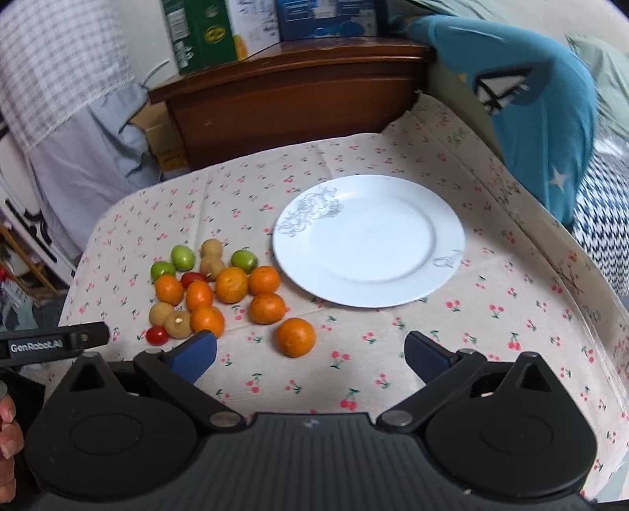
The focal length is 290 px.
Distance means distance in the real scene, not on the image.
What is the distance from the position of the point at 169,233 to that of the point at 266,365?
0.806 feet

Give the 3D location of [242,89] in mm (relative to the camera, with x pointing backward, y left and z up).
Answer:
(-416, 113, 290)

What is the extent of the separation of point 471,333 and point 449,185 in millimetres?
214

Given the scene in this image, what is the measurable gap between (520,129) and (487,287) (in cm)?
16.2

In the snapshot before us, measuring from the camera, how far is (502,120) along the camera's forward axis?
23.2 cm

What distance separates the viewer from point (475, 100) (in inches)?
10.91

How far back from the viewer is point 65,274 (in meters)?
0.727

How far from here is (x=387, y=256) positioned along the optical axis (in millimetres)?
290

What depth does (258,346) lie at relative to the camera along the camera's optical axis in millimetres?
246

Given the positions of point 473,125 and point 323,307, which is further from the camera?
point 473,125

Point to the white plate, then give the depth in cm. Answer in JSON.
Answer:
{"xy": [444, 219], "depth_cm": 30.2}

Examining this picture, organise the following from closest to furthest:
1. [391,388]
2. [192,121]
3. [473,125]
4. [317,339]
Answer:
[391,388] < [317,339] < [473,125] < [192,121]

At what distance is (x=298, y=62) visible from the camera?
374mm

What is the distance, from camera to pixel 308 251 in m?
0.305

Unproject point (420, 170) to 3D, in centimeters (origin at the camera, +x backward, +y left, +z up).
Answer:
(-39.0, -15.9, 13.5)

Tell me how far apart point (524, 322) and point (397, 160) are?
298 millimetres

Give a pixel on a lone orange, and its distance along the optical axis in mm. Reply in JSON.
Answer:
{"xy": [295, 337], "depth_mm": 221}

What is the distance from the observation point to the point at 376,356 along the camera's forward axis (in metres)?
0.222

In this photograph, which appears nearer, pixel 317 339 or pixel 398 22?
pixel 317 339
